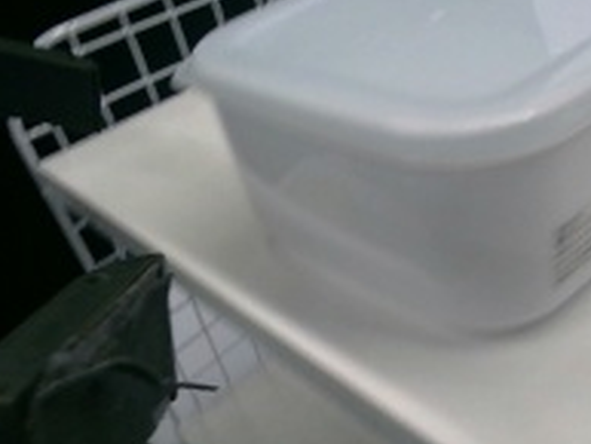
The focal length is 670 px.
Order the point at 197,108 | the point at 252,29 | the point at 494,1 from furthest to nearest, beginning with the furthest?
the point at 197,108 > the point at 252,29 > the point at 494,1

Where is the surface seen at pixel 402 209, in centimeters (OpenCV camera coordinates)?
(2.4, -0.3, 14.7)

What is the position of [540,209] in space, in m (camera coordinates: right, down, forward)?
(0.052, -0.003, 0.137)

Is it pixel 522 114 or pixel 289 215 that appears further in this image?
pixel 289 215

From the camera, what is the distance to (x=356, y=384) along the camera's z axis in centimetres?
16.2

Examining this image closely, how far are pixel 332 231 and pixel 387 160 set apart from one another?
0.04m

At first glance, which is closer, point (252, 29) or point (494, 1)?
point (494, 1)

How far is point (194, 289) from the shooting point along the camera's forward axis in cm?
22.3

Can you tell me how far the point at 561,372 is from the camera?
0.15 meters

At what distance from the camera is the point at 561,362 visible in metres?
0.15

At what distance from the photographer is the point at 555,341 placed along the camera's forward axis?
0.16 m

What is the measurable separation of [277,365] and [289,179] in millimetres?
279

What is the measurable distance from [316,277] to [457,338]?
0.168 feet

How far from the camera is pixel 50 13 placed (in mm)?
1119

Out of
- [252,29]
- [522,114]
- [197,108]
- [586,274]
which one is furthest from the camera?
[197,108]

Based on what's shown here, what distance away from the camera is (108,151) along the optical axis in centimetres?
31.8

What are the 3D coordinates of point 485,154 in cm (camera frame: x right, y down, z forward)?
(3.7, -1.3, 12.5)

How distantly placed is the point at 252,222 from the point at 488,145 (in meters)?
0.12

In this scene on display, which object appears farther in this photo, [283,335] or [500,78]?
[283,335]

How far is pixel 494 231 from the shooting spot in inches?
5.44

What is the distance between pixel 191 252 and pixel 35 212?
922 millimetres

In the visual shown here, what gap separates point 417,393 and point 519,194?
5.4 cm

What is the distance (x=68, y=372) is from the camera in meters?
0.07
